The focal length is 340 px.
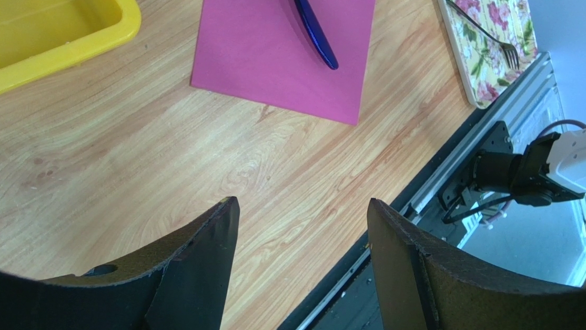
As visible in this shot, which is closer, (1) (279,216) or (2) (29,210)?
(2) (29,210)

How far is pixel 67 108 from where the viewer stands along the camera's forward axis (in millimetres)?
270

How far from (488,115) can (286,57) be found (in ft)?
1.290

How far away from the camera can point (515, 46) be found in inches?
22.85

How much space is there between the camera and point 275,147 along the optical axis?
0.365m

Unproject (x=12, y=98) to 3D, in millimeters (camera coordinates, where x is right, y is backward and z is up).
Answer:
(-204, -253, 48)

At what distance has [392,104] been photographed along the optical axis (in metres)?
0.445

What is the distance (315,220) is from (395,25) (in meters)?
0.269

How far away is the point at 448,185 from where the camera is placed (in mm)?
509

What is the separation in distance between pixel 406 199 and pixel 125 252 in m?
0.353

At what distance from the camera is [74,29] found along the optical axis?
0.268m

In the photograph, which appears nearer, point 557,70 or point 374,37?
point 374,37

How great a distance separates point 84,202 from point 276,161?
0.178 metres

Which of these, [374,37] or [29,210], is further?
[374,37]

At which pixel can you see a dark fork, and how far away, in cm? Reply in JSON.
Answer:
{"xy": [507, 47], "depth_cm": 55.0}

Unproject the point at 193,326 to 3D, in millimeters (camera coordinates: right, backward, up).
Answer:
(-26, -91, -42)

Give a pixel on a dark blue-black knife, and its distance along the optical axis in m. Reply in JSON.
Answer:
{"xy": [314, 27], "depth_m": 0.364}

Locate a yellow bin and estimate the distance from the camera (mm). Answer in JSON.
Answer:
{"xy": [42, 57], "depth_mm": 210}

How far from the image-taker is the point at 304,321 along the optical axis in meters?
0.407

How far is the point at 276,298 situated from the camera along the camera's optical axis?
38.2 cm
